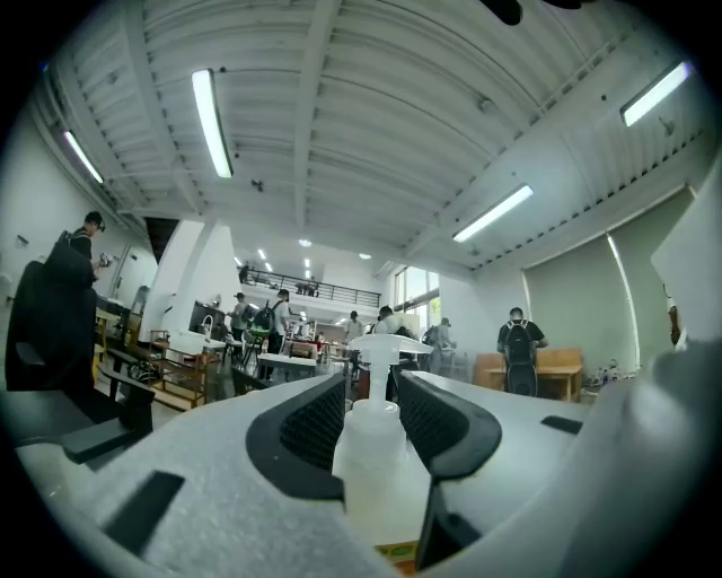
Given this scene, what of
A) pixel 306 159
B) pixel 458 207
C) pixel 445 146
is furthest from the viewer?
pixel 458 207

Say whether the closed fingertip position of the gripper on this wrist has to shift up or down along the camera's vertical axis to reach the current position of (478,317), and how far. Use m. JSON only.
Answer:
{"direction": "down", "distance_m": 0.594}

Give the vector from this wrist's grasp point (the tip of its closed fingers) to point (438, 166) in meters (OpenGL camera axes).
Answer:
(0.776, 1.459, -1.507)

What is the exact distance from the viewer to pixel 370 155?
159.4cm

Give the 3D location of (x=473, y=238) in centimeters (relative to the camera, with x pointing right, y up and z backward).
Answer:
(188.5, 93.2, -275.8)

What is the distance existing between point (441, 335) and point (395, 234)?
233.9cm

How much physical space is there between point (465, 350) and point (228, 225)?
5.595m

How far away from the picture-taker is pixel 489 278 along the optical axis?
345.8 cm

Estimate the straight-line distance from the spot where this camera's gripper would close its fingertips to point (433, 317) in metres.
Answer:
5.250

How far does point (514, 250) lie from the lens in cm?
282.6

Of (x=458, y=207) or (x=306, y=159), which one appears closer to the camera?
(x=306, y=159)

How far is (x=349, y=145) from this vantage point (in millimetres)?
1486

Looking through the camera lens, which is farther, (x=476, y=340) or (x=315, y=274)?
(x=315, y=274)

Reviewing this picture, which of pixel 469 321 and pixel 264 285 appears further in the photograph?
pixel 264 285

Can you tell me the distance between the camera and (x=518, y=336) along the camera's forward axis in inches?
62.42

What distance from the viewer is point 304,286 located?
4704mm

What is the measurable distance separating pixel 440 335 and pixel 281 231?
3.707 metres

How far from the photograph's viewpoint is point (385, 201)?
2.246 meters

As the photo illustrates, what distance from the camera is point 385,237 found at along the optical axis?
3.062 meters

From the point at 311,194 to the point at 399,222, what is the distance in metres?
1.420

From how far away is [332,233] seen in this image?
2906mm

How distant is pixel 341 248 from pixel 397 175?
1.535 metres

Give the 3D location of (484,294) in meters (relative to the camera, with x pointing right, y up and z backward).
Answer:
(2.669, -0.093, -3.528)

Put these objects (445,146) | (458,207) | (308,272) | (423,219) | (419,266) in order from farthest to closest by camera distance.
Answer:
(308,272) > (419,266) > (423,219) > (458,207) > (445,146)

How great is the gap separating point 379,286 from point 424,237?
2.804 m

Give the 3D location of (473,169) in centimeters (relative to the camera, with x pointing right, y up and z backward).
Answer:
(120.2, 139.3, -155.6)

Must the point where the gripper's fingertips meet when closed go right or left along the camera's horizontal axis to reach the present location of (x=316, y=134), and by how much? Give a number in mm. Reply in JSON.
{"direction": "left", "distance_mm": 555}
